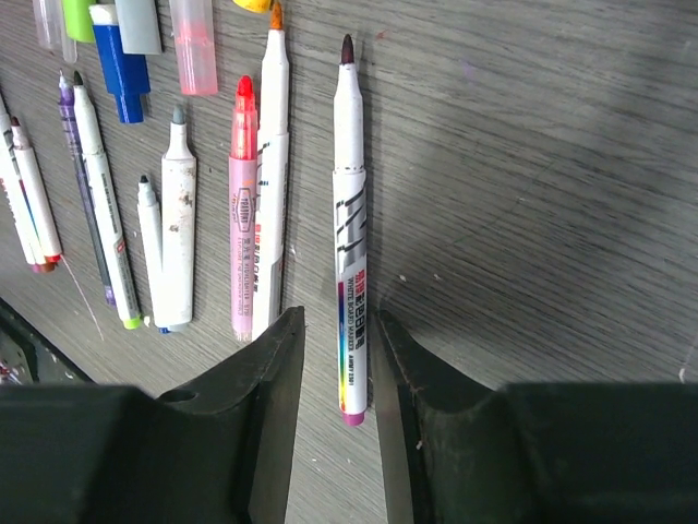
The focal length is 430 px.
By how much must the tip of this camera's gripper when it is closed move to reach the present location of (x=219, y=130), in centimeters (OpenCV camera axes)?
(-4.3, -6.8, 0.8)

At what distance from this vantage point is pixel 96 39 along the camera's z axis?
0.157m

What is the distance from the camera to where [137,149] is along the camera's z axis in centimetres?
18.9

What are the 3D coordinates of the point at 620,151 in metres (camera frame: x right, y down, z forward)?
(0.062, -0.026, 0.095)

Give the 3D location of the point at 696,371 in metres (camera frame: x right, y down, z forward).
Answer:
(0.086, 0.026, 0.104)

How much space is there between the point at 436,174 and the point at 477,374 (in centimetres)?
6.6

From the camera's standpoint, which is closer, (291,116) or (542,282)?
(542,282)

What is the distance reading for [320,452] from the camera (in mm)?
204

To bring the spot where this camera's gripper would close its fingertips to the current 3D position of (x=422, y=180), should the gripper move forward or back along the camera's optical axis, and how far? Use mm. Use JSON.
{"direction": "back", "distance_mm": 27}

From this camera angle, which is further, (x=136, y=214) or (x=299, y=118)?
(x=136, y=214)

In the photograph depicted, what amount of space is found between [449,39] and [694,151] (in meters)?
0.059

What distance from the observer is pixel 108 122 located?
193 millimetres

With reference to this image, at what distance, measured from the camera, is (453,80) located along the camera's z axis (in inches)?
4.24

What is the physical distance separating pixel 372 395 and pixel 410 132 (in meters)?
0.102

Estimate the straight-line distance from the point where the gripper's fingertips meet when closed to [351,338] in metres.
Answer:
0.009

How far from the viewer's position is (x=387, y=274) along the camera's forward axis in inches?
5.59

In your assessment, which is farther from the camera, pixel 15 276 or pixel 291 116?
pixel 15 276

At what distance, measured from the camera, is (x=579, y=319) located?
11.4 centimetres

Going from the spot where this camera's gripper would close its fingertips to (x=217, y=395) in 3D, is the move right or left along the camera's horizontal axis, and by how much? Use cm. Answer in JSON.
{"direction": "left", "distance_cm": 2.0}

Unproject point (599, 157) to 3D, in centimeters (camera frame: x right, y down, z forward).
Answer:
(5.9, -2.5, 9.7)

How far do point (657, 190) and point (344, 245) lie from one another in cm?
8.1

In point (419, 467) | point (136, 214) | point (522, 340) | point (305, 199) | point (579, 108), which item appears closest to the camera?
point (419, 467)

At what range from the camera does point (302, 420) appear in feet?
0.661

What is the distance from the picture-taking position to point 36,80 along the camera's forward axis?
212 mm

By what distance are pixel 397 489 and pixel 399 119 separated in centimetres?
9.2

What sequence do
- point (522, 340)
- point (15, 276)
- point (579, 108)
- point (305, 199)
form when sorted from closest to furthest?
point (579, 108) → point (522, 340) → point (305, 199) → point (15, 276)

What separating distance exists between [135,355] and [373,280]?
201mm
